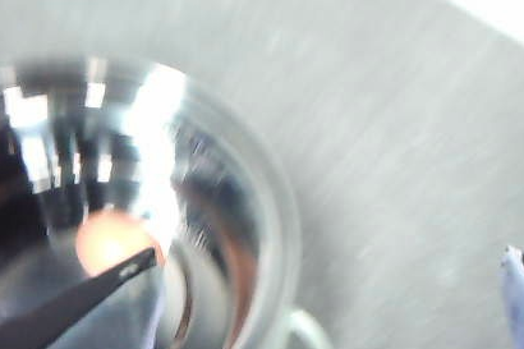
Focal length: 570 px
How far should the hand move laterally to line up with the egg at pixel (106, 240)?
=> Left by 15.0cm
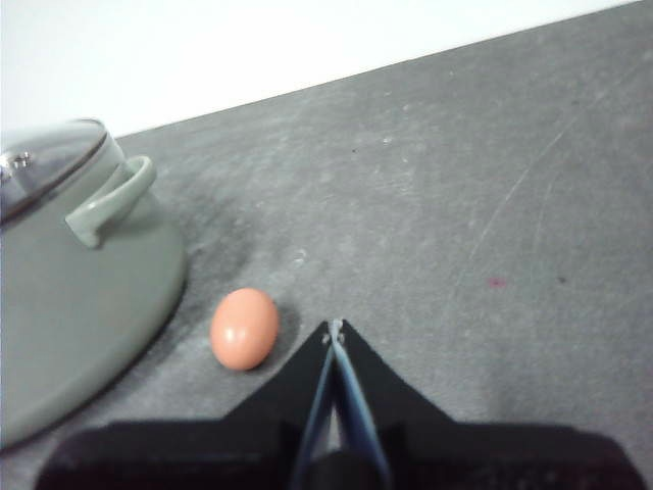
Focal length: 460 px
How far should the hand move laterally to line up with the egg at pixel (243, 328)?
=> Left by 5.6cm
